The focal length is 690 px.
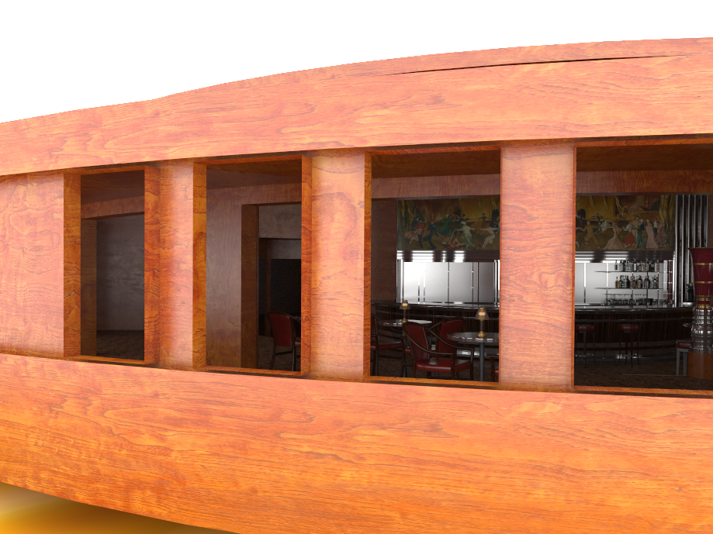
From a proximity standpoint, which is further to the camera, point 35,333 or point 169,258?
point 35,333

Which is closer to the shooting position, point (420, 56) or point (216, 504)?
point (216, 504)

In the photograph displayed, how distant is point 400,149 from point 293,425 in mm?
1911

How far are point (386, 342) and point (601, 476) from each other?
4435 mm

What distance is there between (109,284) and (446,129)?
1233 cm

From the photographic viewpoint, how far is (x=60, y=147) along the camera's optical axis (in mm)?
5268

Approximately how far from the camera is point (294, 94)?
175 inches

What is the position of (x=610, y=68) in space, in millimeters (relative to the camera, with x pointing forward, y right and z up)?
(3918, 1432, 1121)

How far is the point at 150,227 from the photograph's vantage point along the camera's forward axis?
5002 millimetres

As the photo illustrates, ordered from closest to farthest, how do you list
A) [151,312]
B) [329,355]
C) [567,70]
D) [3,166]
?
[567,70]
[329,355]
[151,312]
[3,166]

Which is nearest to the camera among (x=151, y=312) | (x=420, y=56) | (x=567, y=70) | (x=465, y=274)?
(x=567, y=70)

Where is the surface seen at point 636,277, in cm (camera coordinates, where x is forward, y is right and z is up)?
(1588, 645, -25)

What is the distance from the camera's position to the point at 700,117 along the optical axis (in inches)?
150

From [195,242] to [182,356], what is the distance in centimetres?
85

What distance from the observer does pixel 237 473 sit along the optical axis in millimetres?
4563

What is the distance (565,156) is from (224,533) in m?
4.03

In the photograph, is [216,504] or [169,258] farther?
[169,258]

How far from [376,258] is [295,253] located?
6.62 ft

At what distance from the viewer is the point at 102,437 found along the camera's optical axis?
504 centimetres

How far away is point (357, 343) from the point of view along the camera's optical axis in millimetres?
4507

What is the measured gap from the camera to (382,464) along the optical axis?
423cm

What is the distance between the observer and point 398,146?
444 cm

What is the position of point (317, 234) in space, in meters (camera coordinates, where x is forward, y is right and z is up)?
(4.60, -0.26, 0.22)
